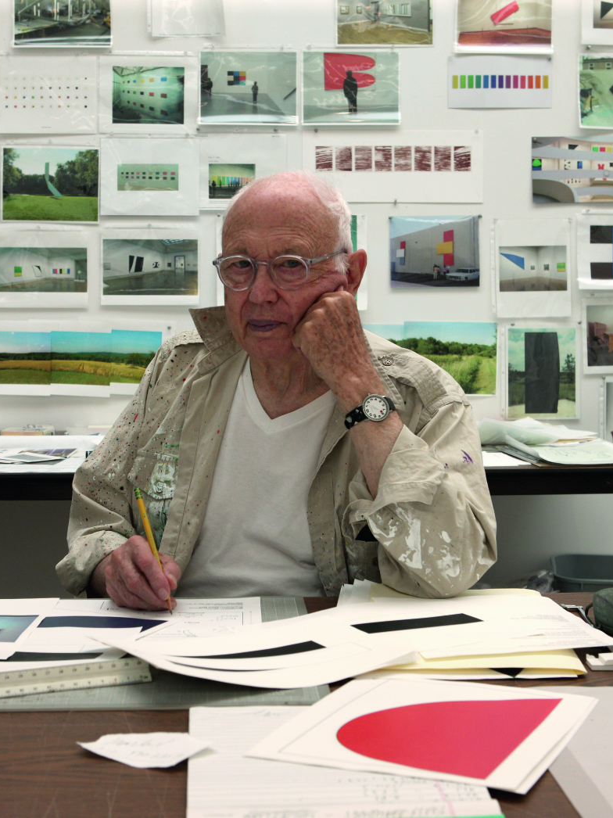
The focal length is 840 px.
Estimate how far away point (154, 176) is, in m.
2.588
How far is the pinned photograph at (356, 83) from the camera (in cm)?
257.0
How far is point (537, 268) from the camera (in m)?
2.625
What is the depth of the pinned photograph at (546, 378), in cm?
265.0
